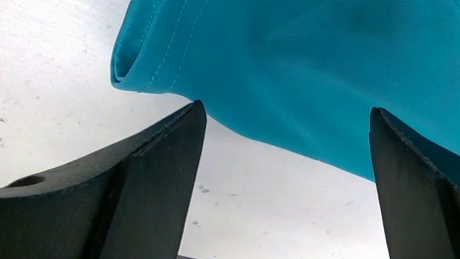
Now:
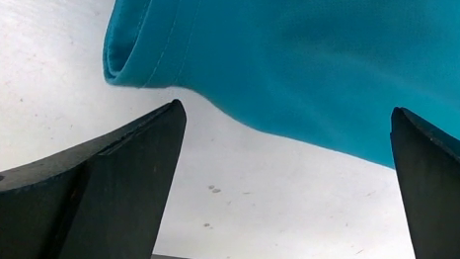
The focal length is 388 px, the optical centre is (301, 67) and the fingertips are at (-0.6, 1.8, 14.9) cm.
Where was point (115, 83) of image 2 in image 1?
[119, 87]
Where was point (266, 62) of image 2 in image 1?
[252, 76]
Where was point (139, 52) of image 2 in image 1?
[141, 61]
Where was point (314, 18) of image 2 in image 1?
[296, 39]
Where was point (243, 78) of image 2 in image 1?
[232, 89]
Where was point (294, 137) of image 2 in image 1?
[278, 145]
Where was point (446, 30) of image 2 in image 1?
[414, 55]
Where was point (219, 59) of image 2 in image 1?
[211, 71]
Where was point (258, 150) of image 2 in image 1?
[244, 155]
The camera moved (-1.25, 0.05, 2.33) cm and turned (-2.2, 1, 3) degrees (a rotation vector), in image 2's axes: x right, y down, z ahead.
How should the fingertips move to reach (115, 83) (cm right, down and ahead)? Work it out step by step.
Match in image 1: (119, 87)
Lens distortion: small
Corrected for the turn = (119, 87) rotated by (2.2, -1, -3) degrees = (112, 82)
Disparity in x = 112 - 115 = -3 px, too small to triangulate
Depth ≈ 16.0 cm
Right of the camera = (x - centre x) * depth / focal length = (115 - 301) * 16.0 / 388 = -7.7 cm
Down from the camera = (y - centre y) * depth / focal length = (83 - 67) * 16.0 / 388 = 0.7 cm
Offset = (right, down, depth) - fingertips = (-7.7, 0.7, 16.0) - (-0.6, 1.8, 14.9) = (-7.1, -1.1, 1.1) cm
Between the fingers? no
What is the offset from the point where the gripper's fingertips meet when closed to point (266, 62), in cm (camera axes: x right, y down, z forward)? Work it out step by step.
Match in image 1: (252, 76)
Lens distortion: small
Corrected for the turn = (252, 76) rotated by (2.2, -1, -3) degrees = (245, 64)
Disparity in x = 245 - 266 = -21 px
Pixels from centre = 245 - 301 = -56 px
Depth = (focal length * move right - pixels from centre * move ahead) / disparity = (388 * (-1.25) - (-56) * 2.33) / (-21) = (-485 - (-130.48)) / (-21) = -354.52 / (-21) = 16.9 cm
Right of the camera = (x - centre x) * depth / focal length = (266 - 301) * 16.9 / 388 = -1.5 cm
Down from the camera = (y - centre y) * depth / focal length = (62 - 67) * 16.9 / 388 = -0.2 cm
Offset = (right, down, depth) - fingertips = (-1.5, -0.2, 16.9) - (-0.6, 1.8, 14.9) = (-0.9, -2.0, 2.0) cm
Between the fingers? no
